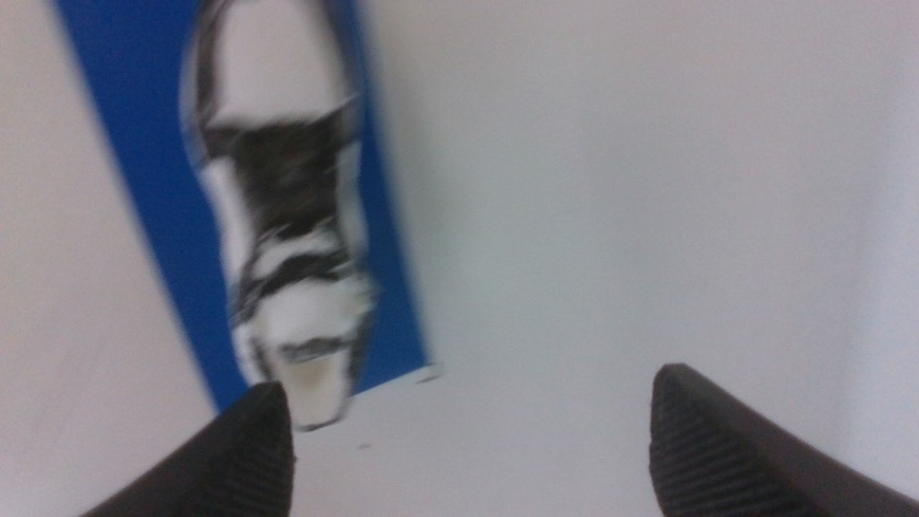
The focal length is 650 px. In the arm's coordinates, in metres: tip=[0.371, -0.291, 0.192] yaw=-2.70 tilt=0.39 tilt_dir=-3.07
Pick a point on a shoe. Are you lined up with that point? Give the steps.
Shoe: at (287, 216)
Spot straight below the gripper: (334, 185)
Offset right in the picture ≈ -0.018 m
Offset up in the picture ≈ -0.008 m
Picture right, in the arm's axes = (cos(yaw), sin(yaw)) = (cos(-2.70), sin(-2.70)) = (-0.904, -0.427)
Picture up, in the arm's axes = (-sin(yaw), cos(yaw)) = (0.427, -0.904)
Move = offset right · picture right + offset up · picture up = -0.018 · (-0.904, -0.427) + (-0.008) · (0.427, -0.904) = (0.013, 0.015) m
Goal = tip + move = (0.371, -0.291) + (0.013, 0.015) = (0.384, -0.276) m
Length of the move = √(0.013² + 0.015²) = 0.01985 m
Lined up (within 0.02 m)? 0.01985 < 0.02, so yes
